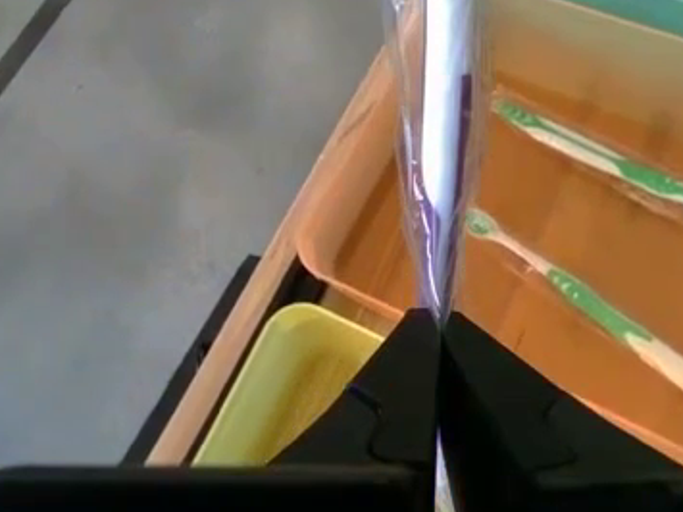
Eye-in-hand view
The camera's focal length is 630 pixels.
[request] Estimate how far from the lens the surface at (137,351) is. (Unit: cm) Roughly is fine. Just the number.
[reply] 130
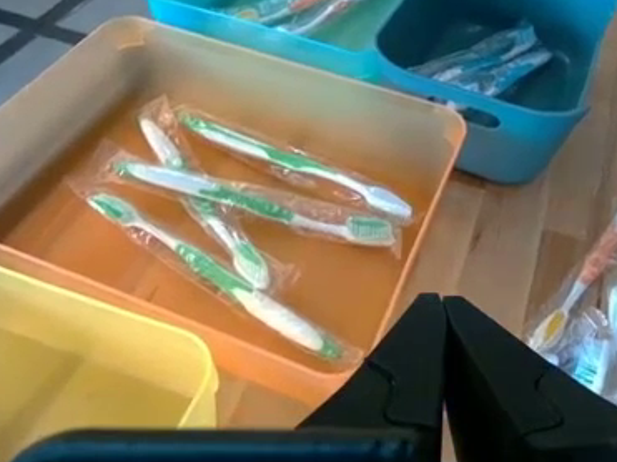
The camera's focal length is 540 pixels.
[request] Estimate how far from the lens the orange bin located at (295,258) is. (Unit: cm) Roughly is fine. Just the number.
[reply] 34
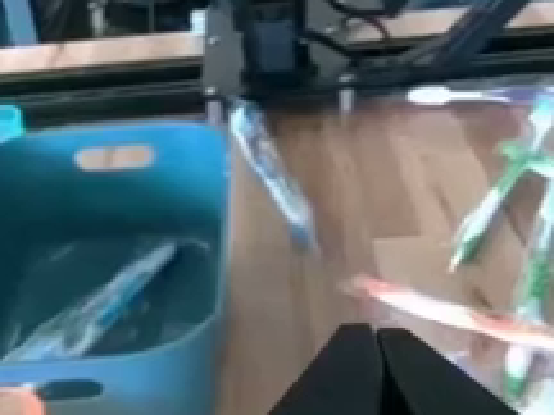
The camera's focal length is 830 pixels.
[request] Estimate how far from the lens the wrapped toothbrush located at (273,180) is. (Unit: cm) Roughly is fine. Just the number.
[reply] 57
